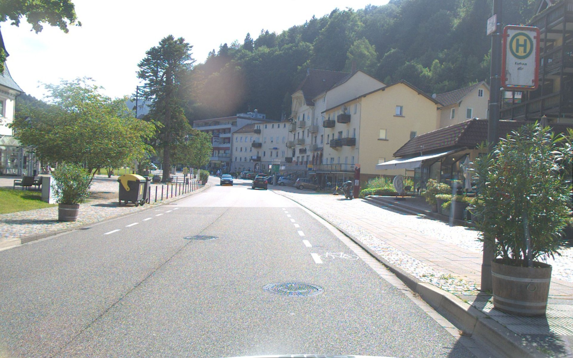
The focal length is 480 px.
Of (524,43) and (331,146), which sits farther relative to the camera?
(331,146)

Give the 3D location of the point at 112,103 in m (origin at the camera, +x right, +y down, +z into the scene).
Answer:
(-10.34, -4.00, 27.82)

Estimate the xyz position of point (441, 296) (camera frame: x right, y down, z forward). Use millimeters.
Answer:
(1885, 1436, 6042)

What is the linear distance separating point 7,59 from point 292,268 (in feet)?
61.1

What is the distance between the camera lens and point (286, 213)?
20441 mm

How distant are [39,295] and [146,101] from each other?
51.7 m

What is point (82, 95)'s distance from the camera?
25049mm

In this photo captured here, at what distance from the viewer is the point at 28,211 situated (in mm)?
16908

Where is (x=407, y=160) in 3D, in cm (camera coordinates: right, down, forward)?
(724, -94, 3011)

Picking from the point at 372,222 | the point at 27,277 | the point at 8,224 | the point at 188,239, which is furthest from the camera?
the point at 372,222

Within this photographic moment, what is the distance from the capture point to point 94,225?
14.6 meters

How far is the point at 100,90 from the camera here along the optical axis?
94.0 feet

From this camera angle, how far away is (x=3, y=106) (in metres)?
46.3

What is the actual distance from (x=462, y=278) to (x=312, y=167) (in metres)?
70.7

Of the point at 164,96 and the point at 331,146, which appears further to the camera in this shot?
the point at 331,146

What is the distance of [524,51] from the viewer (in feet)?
20.6

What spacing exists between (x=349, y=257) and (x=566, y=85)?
32024mm

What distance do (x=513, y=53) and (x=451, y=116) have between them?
2763 inches

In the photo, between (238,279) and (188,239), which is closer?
(238,279)

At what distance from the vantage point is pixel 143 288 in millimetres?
6588

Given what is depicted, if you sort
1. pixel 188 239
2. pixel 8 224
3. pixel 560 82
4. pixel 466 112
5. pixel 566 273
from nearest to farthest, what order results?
pixel 566 273, pixel 188 239, pixel 8 224, pixel 560 82, pixel 466 112

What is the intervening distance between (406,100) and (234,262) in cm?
6079

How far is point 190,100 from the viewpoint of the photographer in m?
55.6
